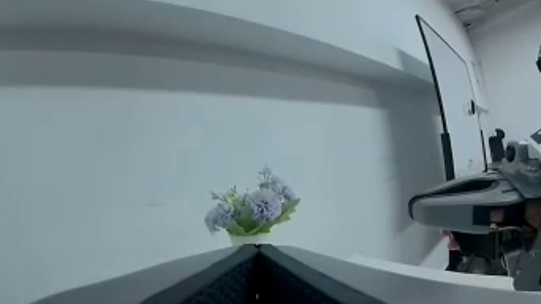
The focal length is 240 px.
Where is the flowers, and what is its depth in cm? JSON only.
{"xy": [253, 208], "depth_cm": 38.4}
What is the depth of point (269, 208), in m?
0.392
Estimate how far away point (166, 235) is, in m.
0.542
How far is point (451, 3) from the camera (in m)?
3.041
